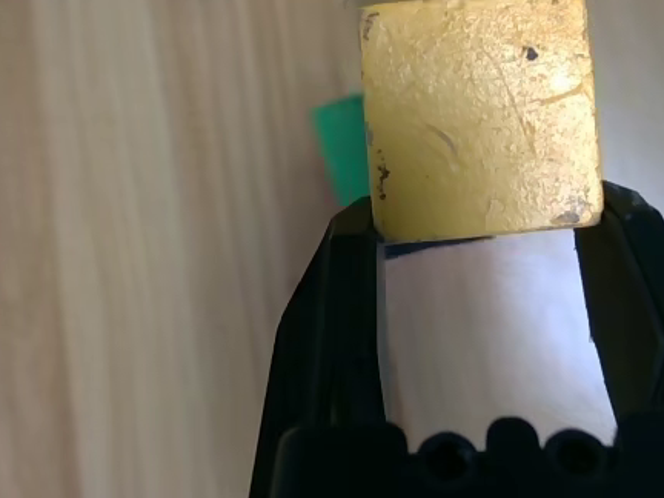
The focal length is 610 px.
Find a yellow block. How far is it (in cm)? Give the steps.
Position in the image: (484, 112)
Edges: (368, 124), (594, 106)
Apparent size = sqrt((594 - 368)**2 + (124 - 106)**2) = 227 px
Actual size ~ 3.6 cm
Depth = focal length * actual size / apparent size = 610 * 3.6 / 227 = 9.7 cm
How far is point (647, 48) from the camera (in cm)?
24.9
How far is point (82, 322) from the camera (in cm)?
25.7
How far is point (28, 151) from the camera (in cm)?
27.1
